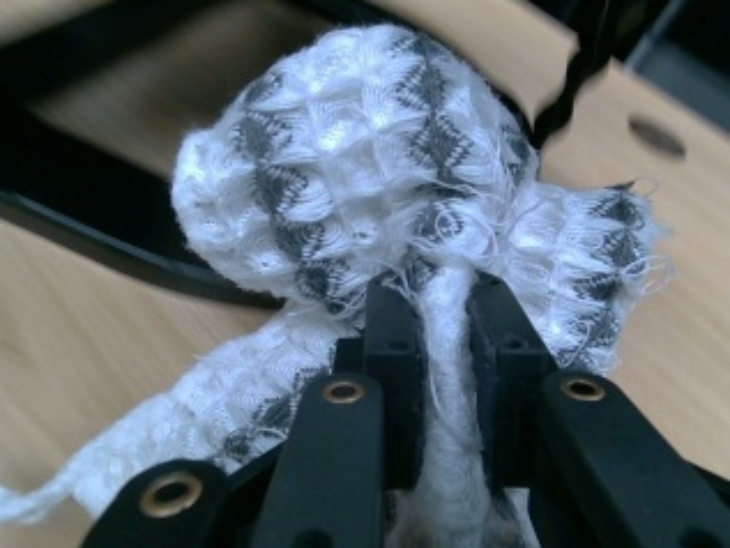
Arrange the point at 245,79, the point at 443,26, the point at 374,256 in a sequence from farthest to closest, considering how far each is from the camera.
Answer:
the point at 443,26
the point at 245,79
the point at 374,256

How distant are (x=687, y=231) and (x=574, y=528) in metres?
0.284

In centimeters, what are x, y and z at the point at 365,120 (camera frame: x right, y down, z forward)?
(0.0, -2.9, 9.4)

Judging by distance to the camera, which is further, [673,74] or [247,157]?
[673,74]

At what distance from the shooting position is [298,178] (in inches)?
3.78

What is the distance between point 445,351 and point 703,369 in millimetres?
193

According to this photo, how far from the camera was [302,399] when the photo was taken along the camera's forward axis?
0.224 feet

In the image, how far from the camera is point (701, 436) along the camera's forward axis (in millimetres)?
193

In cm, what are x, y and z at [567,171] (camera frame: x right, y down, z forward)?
(12.0, -6.1, 29.0)

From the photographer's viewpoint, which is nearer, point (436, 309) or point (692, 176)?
point (436, 309)

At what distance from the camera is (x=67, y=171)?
187 millimetres

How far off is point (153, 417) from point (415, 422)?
5.5cm

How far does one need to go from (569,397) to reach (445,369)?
0.023 meters

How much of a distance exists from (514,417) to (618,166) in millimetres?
290

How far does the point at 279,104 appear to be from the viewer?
95mm

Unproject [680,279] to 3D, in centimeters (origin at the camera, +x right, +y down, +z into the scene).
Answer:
(16.7, 0.3, 25.4)

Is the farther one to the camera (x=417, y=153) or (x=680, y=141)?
(x=680, y=141)

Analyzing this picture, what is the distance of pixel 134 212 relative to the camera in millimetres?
183

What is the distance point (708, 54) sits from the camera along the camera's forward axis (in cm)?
139.9

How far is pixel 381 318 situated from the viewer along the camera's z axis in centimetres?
8.5

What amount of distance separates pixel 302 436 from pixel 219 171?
5.6cm

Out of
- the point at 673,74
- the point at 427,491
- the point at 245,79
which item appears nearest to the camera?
the point at 427,491

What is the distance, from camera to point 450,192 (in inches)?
3.78
